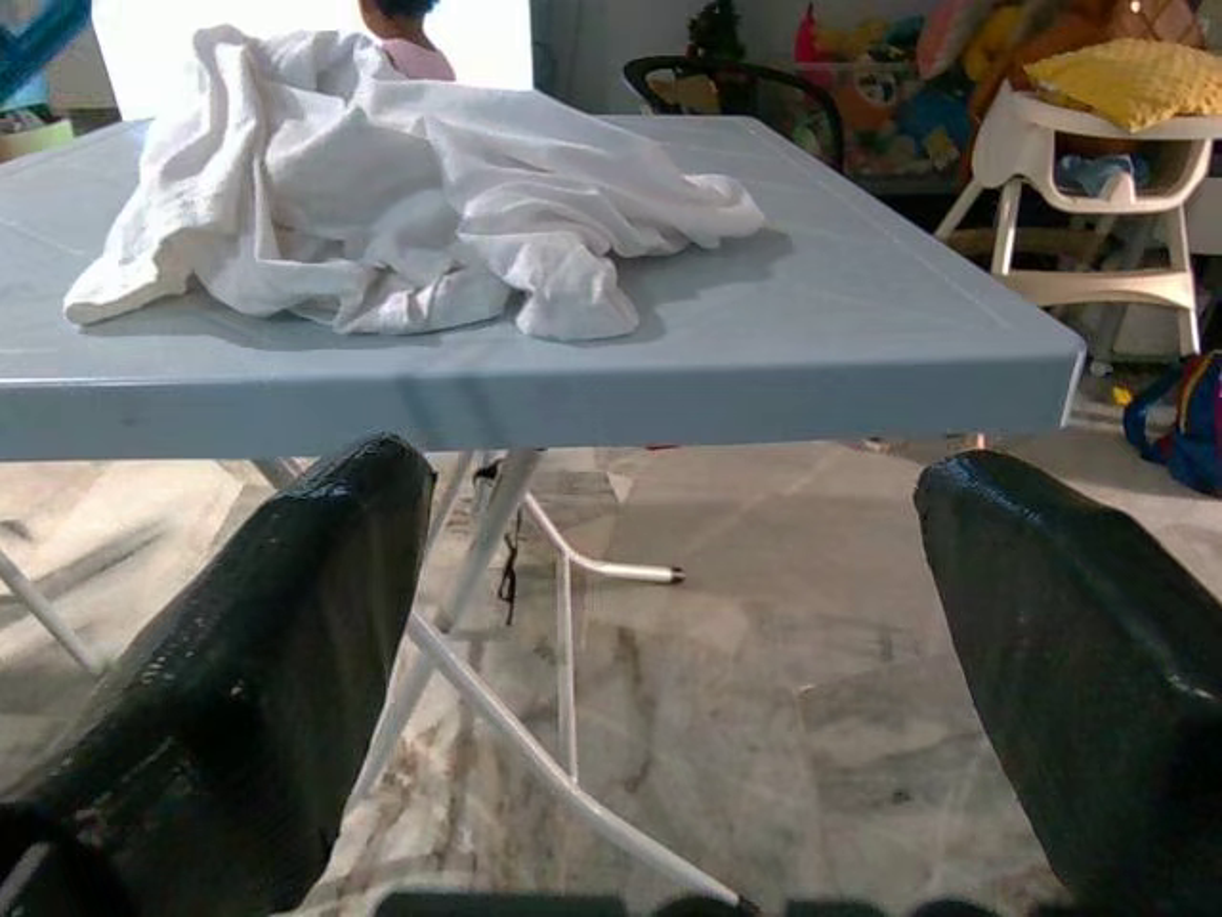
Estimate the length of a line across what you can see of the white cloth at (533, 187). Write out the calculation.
Real span ≈ 34.1 cm
Endpoints: (142, 175), (747, 194)
Apparent span = √((747 - 142)² + (194 - 175)²) = 605 px
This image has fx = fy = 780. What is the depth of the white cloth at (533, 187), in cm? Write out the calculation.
Distance = focal length × real span / apparent span = 780 × 34.1 / 605 = 44.0 cm
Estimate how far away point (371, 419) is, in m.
0.357
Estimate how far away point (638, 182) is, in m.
0.455
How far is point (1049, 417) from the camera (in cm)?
38.3
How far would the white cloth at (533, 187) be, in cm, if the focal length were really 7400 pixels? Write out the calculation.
Distance = focal length × real span / apparent span = 7400 × 34.1 / 605 = 417.1 cm
